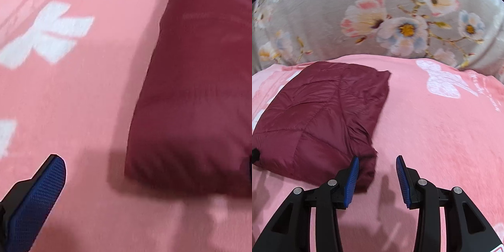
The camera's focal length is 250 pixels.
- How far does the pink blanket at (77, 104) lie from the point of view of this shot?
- About 206mm
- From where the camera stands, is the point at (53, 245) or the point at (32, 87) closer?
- The point at (53, 245)
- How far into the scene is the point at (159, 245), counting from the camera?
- About 140mm
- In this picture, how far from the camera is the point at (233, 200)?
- About 146mm
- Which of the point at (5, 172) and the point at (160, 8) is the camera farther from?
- The point at (160, 8)
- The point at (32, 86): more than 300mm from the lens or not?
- No
